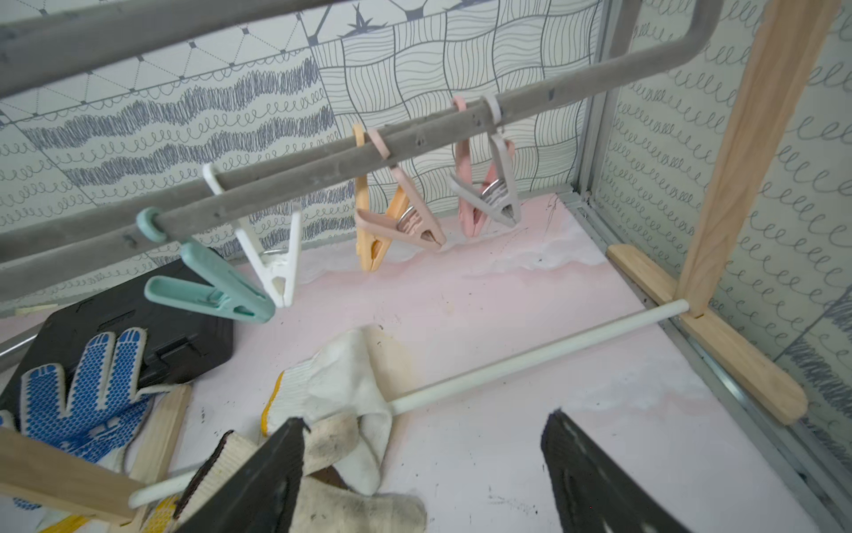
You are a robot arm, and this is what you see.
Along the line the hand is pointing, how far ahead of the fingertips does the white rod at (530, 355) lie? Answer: 0.183 m
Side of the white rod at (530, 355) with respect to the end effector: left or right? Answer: right
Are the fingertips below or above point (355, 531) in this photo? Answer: above
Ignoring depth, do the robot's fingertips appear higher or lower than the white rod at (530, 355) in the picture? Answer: lower
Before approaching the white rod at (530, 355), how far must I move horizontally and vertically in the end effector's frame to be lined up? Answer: 0.115 m right, then 0.141 m down
